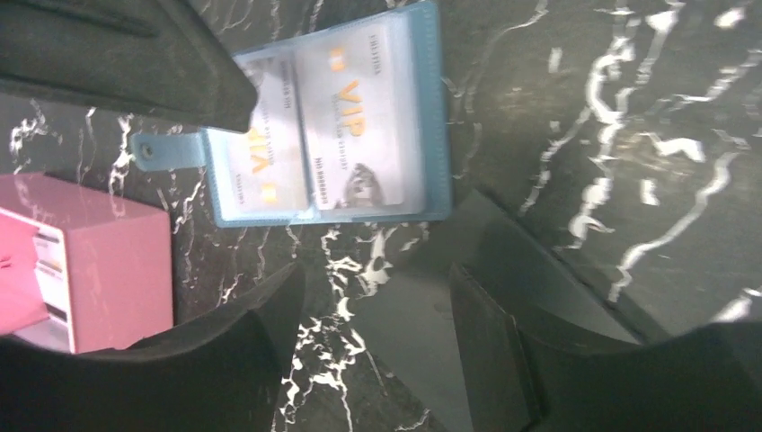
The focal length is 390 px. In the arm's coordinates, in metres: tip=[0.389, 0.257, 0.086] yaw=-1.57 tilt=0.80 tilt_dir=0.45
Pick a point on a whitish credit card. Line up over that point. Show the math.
Whitish credit card: pixel (345, 60)
Where the gripper would land: (416, 232)
Offset right in the picture ≈ -0.032 m
Offset up in the picture ≈ 0.088 m
Picture right, in the arm's axes = (cos(yaw), sin(yaw)) = (cos(-1.57), sin(-1.57)) = (0.001, -1.000)
Picture up, in the arm's axes = (-sin(yaw), cos(yaw)) = (1.000, 0.001)
Move = offset right · picture right + offset up · picture up = -0.032 · (0.001, -1.000) + 0.088 · (1.000, 0.001) = (0.088, 0.032) m
Goal = tip + move = (0.389, 0.257) + (0.088, 0.032) = (0.477, 0.289) m
Length of the move = √(0.088² + 0.032²) = 0.094 m
Already lined up (within 0.02 m)? 0.094 ≥ 0.02, so no
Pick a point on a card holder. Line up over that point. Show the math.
Card holder: pixel (340, 157)
Where the gripper would land: (416, 232)
Offset right in the picture ≈ -0.037 m
Offset up in the picture ≈ 0.040 m
Picture right, in the arm's axes = (cos(yaw), sin(yaw)) = (cos(-1.57), sin(-1.57)) = (0.001, -1.000)
Picture up, in the arm's axes = (-sin(yaw), cos(yaw)) = (1.000, 0.001)
Move = offset right · picture right + offset up · picture up = -0.037 · (0.001, -1.000) + 0.040 · (1.000, 0.001) = (0.040, 0.037) m
Goal = tip + move = (0.389, 0.257) + (0.040, 0.037) = (0.429, 0.294) m
Length of the move = √(0.040² + 0.037²) = 0.054 m
Already lined up (within 0.02 m)? 0.054 ≥ 0.02, so no
